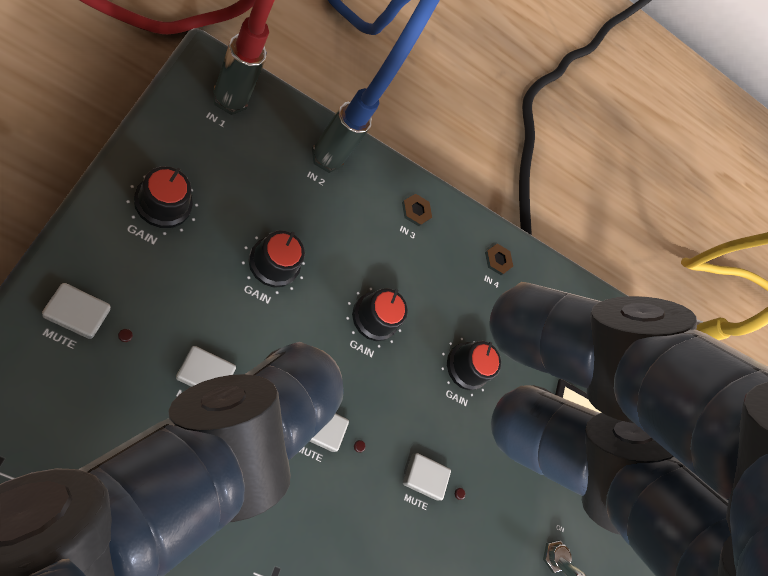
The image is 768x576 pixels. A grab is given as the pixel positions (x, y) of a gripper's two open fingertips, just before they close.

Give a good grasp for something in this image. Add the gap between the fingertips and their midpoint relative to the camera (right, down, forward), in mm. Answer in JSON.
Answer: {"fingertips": [[229, 229], [317, 296]], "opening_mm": 40, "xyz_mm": [-40, -9, 224]}

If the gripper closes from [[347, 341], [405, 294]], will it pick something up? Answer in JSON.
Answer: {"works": true}

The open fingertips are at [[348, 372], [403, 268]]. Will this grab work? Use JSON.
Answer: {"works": true}

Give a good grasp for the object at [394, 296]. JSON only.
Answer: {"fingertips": [[347, 272], [404, 360]]}

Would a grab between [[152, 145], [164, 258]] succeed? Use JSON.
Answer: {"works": true}

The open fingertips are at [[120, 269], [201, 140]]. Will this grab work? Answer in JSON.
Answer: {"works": true}

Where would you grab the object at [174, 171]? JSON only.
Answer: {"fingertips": [[102, 185], [220, 219]]}

